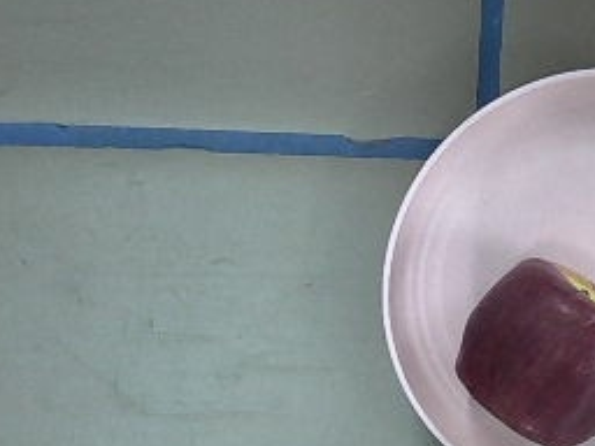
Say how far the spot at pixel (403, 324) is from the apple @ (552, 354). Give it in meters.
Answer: 0.085 metres
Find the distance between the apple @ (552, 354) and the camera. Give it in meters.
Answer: 0.416 metres
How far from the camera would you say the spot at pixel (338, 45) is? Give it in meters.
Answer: 0.488 metres
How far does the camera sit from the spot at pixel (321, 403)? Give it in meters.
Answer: 0.509 metres
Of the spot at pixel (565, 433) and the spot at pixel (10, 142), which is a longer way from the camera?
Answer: The spot at pixel (10, 142)
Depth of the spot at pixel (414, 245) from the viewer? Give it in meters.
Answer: 0.481 metres
